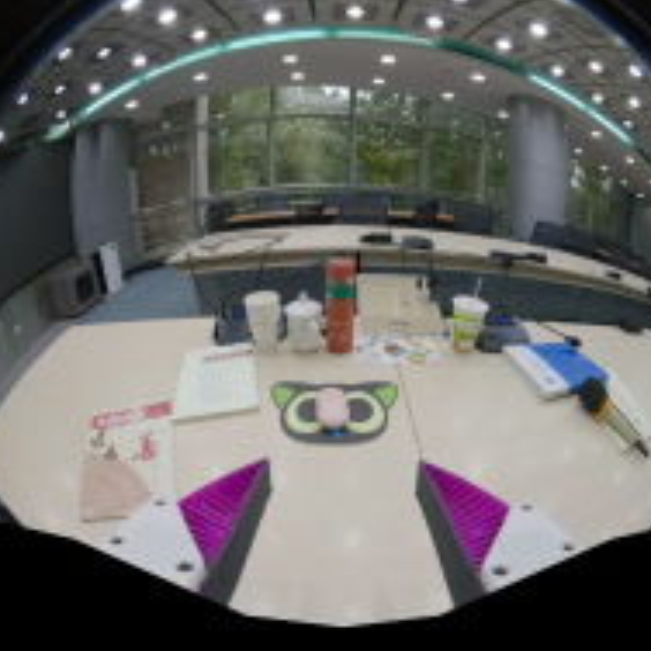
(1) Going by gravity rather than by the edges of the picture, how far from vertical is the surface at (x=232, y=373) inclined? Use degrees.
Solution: approx. 89 degrees
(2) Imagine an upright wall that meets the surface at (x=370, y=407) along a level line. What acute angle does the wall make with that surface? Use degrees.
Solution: approx. 89 degrees
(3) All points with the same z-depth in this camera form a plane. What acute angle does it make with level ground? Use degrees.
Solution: approx. 63 degrees
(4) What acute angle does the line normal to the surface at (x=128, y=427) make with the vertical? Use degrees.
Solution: approx. 1 degree
